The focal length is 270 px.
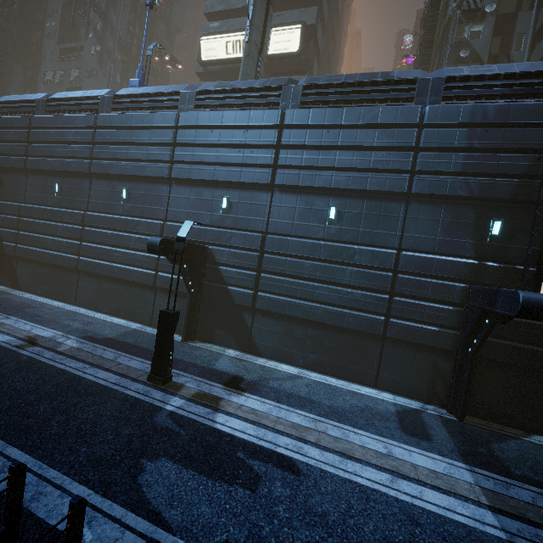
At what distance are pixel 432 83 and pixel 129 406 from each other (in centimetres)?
1624

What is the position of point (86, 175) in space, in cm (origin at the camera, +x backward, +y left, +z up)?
(-1700, 1155, 603)

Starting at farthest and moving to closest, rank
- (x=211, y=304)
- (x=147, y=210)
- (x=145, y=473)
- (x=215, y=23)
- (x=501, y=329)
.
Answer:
(x=215, y=23)
(x=147, y=210)
(x=211, y=304)
(x=501, y=329)
(x=145, y=473)

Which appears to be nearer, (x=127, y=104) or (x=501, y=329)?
(x=501, y=329)

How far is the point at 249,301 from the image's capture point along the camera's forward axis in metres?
13.2

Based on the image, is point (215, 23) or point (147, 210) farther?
point (215, 23)

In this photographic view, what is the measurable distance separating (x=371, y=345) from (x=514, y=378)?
5.09 meters

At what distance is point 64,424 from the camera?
659cm

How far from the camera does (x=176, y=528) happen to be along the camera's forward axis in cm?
458

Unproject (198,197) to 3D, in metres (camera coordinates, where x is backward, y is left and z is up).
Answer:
(-14.48, 3.92, 3.96)

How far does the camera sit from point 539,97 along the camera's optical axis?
409 inches

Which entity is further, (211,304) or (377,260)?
(211,304)

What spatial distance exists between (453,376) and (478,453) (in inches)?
111

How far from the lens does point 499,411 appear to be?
10266 mm

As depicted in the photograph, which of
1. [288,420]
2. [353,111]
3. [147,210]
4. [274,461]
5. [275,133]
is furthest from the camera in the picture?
[147,210]

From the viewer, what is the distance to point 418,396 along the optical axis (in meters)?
11.1

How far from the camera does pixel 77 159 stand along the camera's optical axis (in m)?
17.2

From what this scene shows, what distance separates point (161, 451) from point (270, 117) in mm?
13623

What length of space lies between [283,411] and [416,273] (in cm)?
742

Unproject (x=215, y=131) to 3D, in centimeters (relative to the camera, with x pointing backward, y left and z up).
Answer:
(-1397, 290, 722)

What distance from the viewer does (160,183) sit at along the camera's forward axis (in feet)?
50.0

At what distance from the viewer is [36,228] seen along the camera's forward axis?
1806 centimetres

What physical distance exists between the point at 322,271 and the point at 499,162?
774 centimetres
